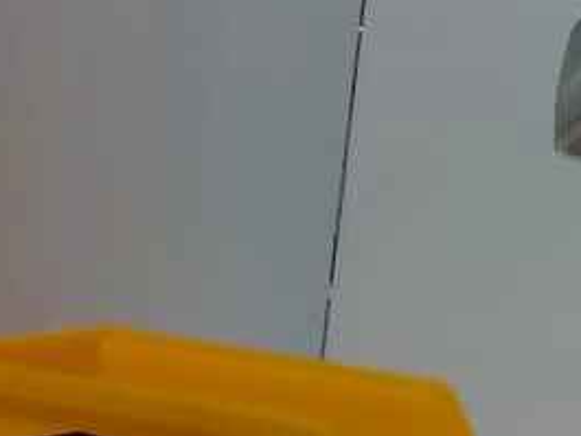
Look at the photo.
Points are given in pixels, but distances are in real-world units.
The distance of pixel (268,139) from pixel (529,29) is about 19 cm.
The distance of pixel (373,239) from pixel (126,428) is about 45 cm.
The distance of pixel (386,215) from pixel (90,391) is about 45 cm.
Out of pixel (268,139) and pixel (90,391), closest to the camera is pixel (90,391).
